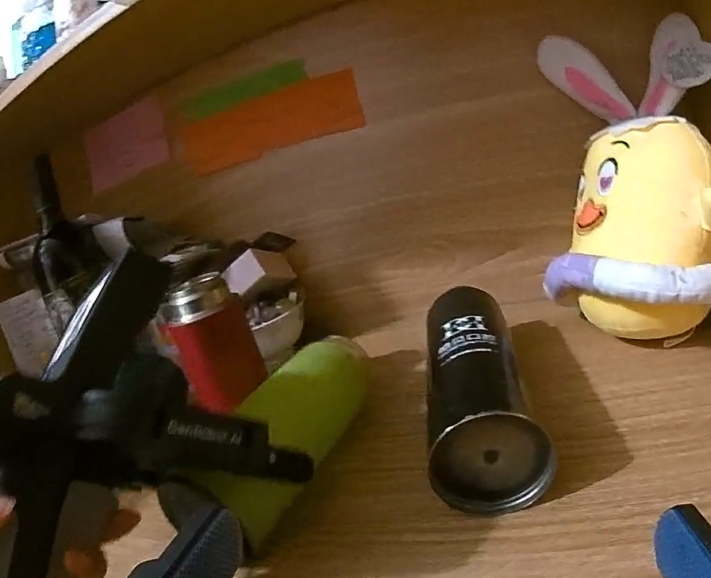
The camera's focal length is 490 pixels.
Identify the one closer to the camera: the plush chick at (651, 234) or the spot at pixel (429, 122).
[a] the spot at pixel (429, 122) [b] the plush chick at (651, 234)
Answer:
[b] the plush chick at (651, 234)
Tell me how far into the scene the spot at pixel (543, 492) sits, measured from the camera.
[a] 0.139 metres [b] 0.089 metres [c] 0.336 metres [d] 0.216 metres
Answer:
[d] 0.216 metres
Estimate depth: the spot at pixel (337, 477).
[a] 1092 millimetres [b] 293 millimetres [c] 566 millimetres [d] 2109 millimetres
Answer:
[b] 293 millimetres
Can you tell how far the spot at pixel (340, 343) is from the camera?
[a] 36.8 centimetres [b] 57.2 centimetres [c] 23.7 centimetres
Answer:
[a] 36.8 centimetres
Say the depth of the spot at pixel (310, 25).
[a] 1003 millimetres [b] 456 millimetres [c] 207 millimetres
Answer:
[b] 456 millimetres
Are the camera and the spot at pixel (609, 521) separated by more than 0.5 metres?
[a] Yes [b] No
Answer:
[b] No
